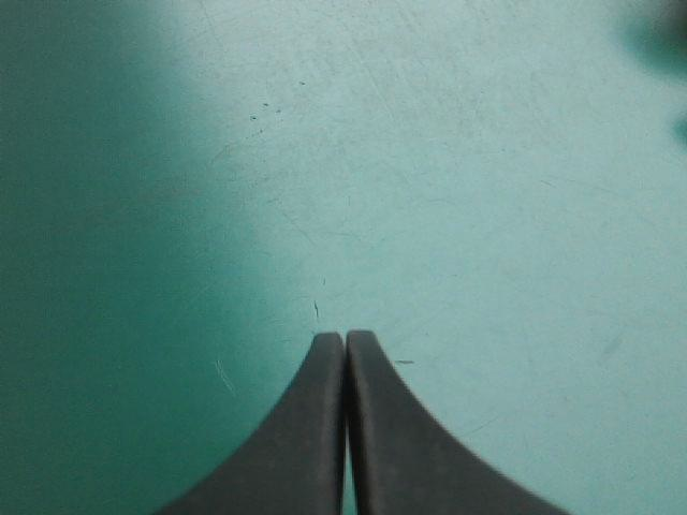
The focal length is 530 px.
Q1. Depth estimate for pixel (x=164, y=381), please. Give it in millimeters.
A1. 257 mm

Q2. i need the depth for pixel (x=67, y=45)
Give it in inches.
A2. 14.8 in

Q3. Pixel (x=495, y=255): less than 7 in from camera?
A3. no

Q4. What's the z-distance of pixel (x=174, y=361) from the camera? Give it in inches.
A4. 10.3 in

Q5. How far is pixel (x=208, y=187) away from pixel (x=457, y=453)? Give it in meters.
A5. 0.265 m

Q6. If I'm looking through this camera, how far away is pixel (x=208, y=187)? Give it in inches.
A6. 12.3 in

